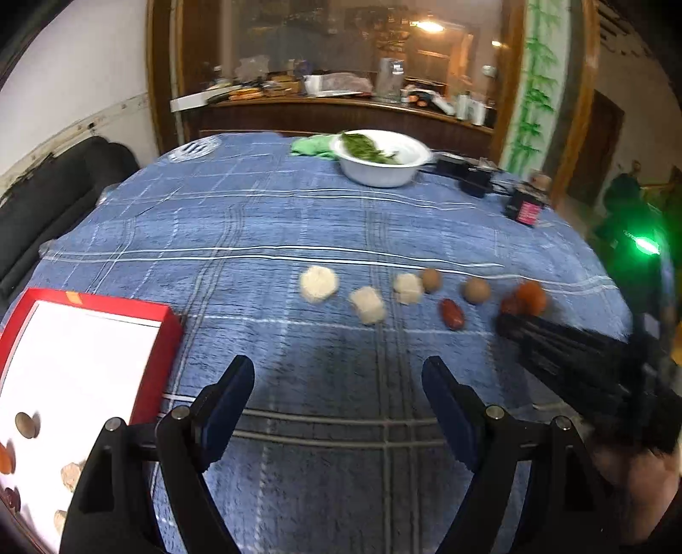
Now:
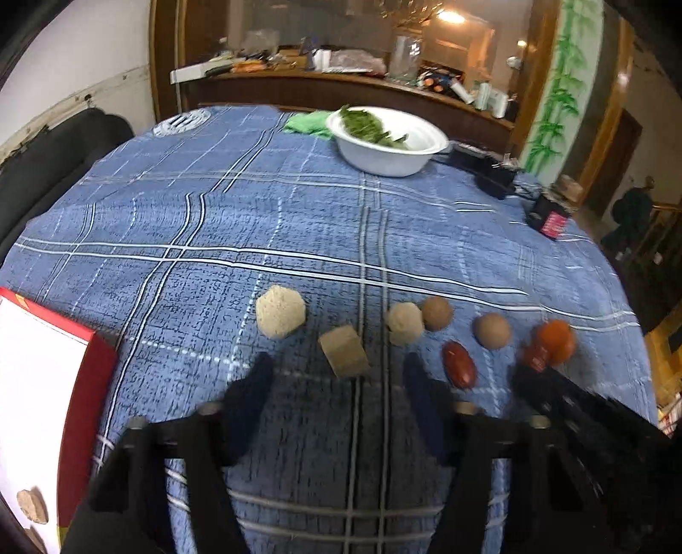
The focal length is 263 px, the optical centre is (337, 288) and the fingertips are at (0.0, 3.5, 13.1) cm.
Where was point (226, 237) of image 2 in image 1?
[264, 239]
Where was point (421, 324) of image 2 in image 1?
[420, 289]
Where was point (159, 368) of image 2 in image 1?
[225, 332]
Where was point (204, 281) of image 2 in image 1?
[253, 270]
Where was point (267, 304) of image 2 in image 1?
[308, 281]
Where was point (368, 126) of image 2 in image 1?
[364, 147]
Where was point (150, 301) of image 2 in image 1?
[207, 287]
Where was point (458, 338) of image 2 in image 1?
[449, 298]
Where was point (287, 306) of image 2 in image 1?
[323, 281]
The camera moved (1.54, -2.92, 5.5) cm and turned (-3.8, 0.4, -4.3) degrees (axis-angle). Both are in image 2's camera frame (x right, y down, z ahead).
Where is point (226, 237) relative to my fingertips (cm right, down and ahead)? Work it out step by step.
Same point in image 1: (264, 239)
Lens distortion: too large to triangulate
Estimated depth ~ 18.2 cm
Right of the camera ~ -8.3 cm
Down from the camera ~ -3.8 cm
From the fingertips = (right, down, depth) - fingertips = (-8.3, -3.8, 18.2) - (0.0, 3.5, 13.1) = (-8.3, -7.3, 5.1) cm
Would the fingertips close on that exact spot? no
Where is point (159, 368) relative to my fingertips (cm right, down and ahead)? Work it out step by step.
Same point in image 1: (225, 332)
Lens distortion: too large to triangulate
Estimated depth ~ 11.3 cm
Right of the camera ~ -9.6 cm
Down from the camera ~ 4.3 cm
From the fingertips = (right, down, depth) - fingertips = (-9.6, 4.3, 11.3) - (0.0, 3.5, 13.1) = (-9.6, 0.8, -1.8) cm
Would the fingertips close on that exact spot? no
